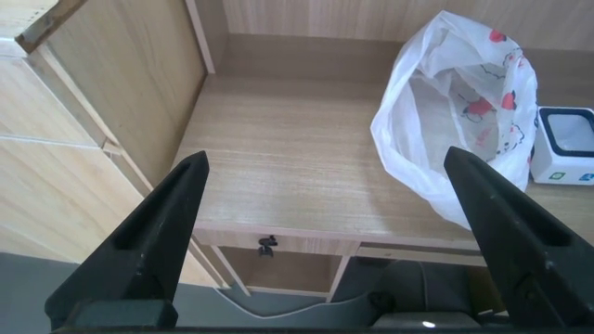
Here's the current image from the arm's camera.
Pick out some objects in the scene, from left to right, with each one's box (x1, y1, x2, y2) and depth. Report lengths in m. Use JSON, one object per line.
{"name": "wooden cabinet", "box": [0, 0, 205, 263], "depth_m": 0.360}
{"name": "white plastic bag", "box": [371, 11, 537, 229], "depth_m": 0.581}
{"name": "white electronic device", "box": [531, 107, 594, 186], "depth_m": 0.451}

